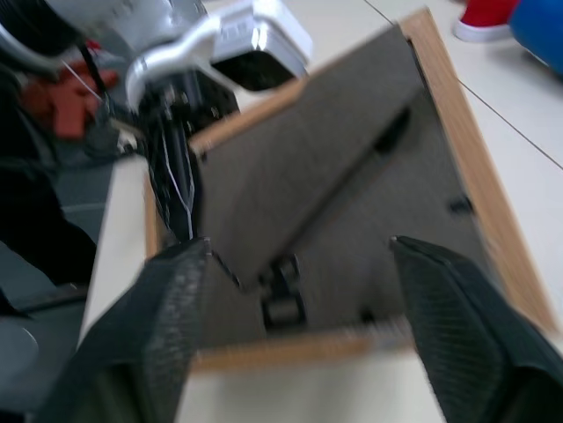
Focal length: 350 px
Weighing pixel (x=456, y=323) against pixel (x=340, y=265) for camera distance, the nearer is pixel (x=456, y=323).
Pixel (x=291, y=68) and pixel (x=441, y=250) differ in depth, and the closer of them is pixel (x=441, y=250).
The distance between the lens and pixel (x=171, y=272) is 7.4 cm.
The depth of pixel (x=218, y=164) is 16.7 cm.
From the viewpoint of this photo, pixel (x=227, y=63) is 17.6 cm away.
